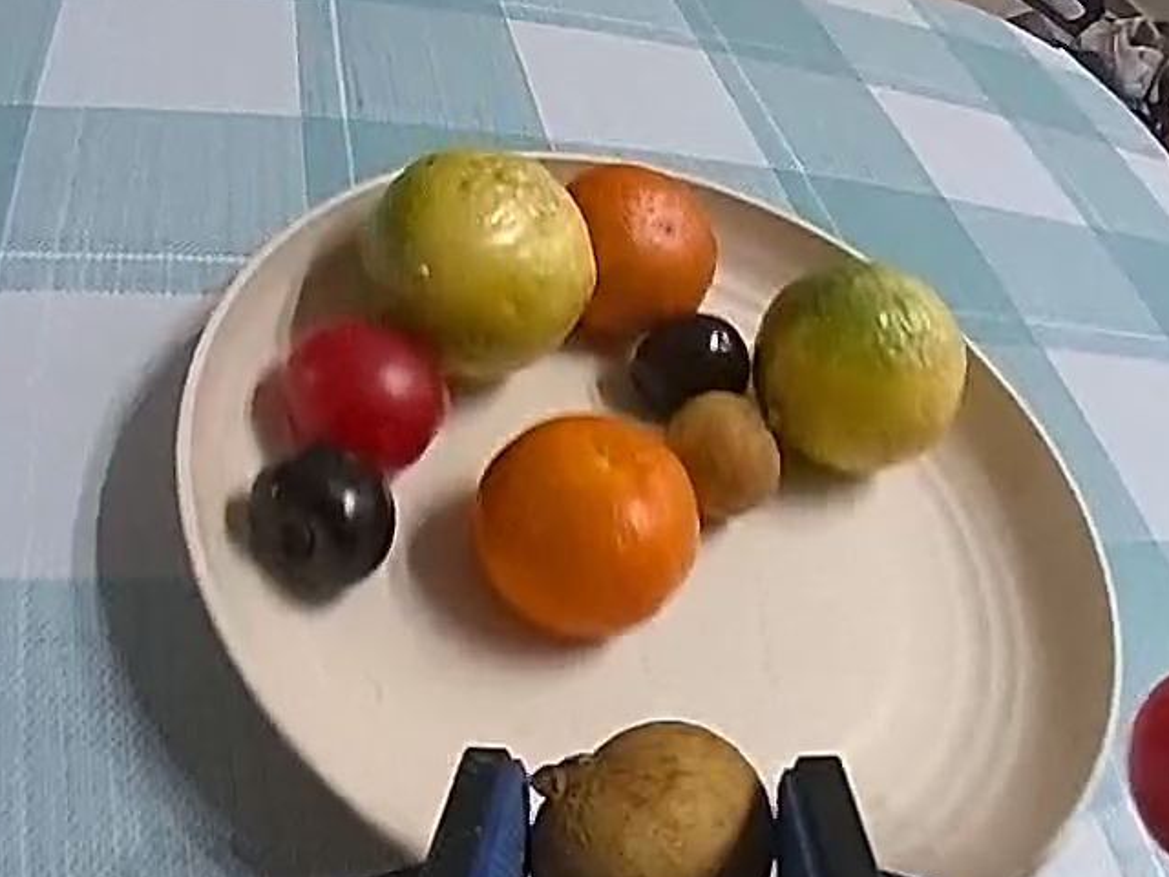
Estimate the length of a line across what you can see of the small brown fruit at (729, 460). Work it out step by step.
True size ≈ 2.5 cm
Opposite edges: (698, 397), (753, 507)
Apparent size = √((753 − 698)² + (507 − 397)²) = 123 px
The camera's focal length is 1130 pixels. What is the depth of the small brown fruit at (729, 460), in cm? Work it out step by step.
Depth = focal length × true size / apparent size = 1130 × 2.5 / 123 = 23.0 cm
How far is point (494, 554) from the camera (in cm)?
19.7
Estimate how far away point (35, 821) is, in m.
0.156
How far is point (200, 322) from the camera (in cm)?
23.4
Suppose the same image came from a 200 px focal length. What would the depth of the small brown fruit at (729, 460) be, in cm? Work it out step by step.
Depth = focal length × true size / apparent size = 200 × 2.5 / 123 = 4.1 cm
